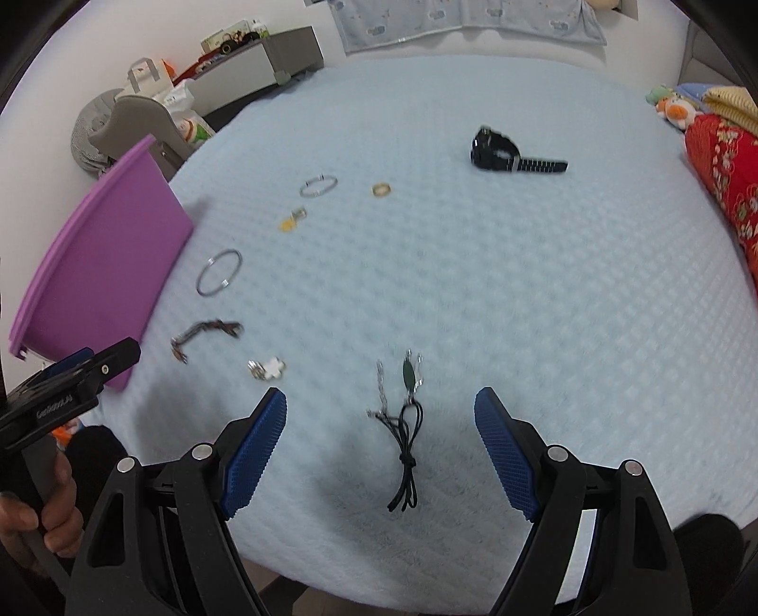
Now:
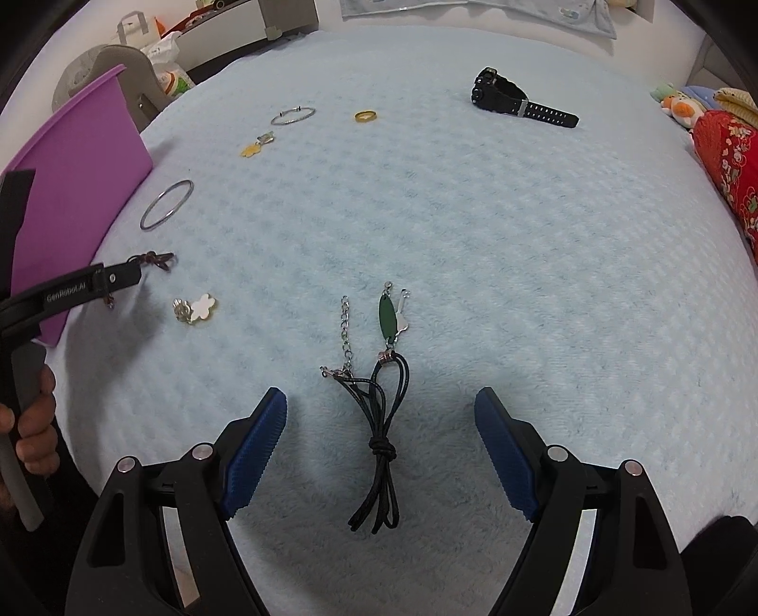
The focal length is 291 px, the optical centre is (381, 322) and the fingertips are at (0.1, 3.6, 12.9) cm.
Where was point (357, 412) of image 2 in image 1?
[391, 437]
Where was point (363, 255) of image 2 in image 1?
[390, 328]
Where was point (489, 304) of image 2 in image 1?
[479, 361]
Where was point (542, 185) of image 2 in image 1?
[528, 249]
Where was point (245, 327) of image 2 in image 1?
[309, 382]
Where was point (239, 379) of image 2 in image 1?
[309, 420]
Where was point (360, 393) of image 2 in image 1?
[393, 426]
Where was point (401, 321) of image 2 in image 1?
[418, 377]
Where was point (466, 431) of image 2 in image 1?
[477, 453]
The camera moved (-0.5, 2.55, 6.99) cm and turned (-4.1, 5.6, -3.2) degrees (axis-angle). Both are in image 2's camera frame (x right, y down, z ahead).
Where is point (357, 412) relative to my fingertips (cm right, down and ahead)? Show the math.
Match in image 1: (391, 437)
Lens distortion: small
With the camera's turn undone = (391, 437) rotated by (4.1, -5.6, 3.2) degrees = (357, 413)
Shift in y = 413 − 412 = 1 px, too small to triangulate
Depth by eye ≈ 12.3 cm
Right of the camera = (x − centre x) × depth / focal length = (357 − 381) × 12.3 / 291 = -1.0 cm
Down from the camera = (y − centre y) × depth / focal length = (412 − 322) × 12.3 / 291 = 3.8 cm
Offset = (right, down, depth) − fingertips = (-1.0, 3.8, 12.3) − (0.1, 3.6, 12.9) = (-1.1, 0.2, -0.6) cm
Between the fingers? yes
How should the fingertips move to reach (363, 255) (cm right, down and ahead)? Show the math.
Match in image 1: (390, 328)
Lens distortion: small
With the camera's turn undone = (390, 328) rotated by (4.1, -5.6, 3.2) degrees = (362, 307)
Shift in y = 307 − 255 = 52 px
Pixels from centre = 307 − 322 = -15 px
Depth = (focal length × move down − pixels from centre × move ahead) / shift = (291 × 2.55 − (-15) × 6.99) / 52 = (742.05 − (-104.85)) / 52 = 846.9 / 52 = 16.3 cm
Right of the camera = (x − centre x) × depth / focal length = (363 − 381) × 16.3 / 291 = -1.0 cm
Down from the camera = (y − centre y) × depth / focal length = (255 − 322) × 16.3 / 291 = -3.8 cm
Offset = (right, down, depth) − fingertips = (-1.0, -3.8, 16.3) − (0.1, 3.6, 12.9) = (-1.1, -7.4, 3.4) cm
Between the fingers? no
